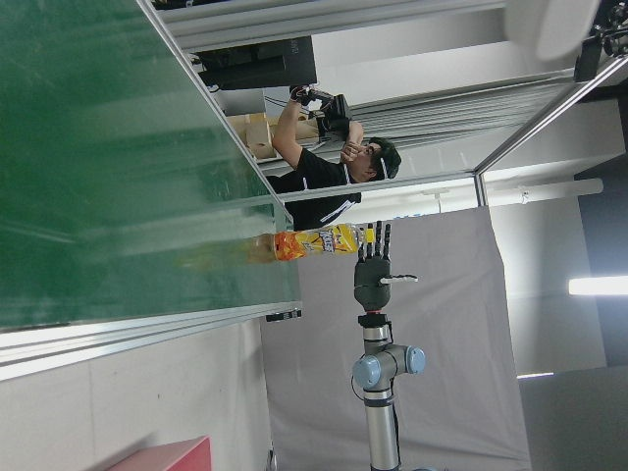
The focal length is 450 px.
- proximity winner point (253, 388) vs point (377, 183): point (253, 388)
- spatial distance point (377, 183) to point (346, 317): 0.5 m
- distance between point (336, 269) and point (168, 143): 1.4 m
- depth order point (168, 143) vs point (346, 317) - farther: point (346, 317)
